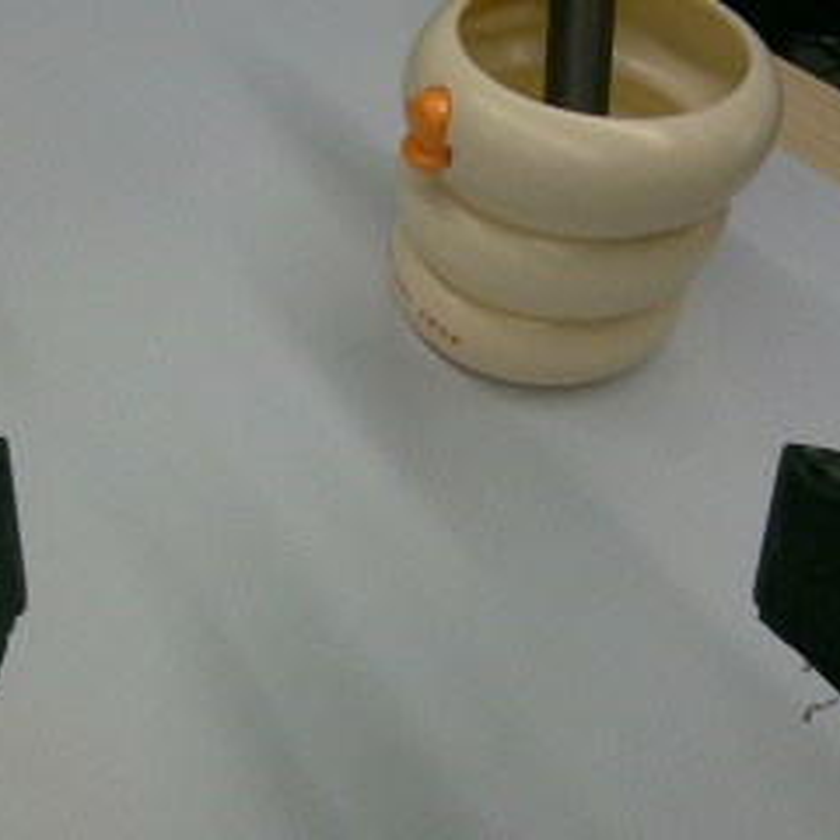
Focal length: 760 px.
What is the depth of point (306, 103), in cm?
35.5
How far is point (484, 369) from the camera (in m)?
0.248
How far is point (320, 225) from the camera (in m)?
0.307
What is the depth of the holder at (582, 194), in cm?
20.6
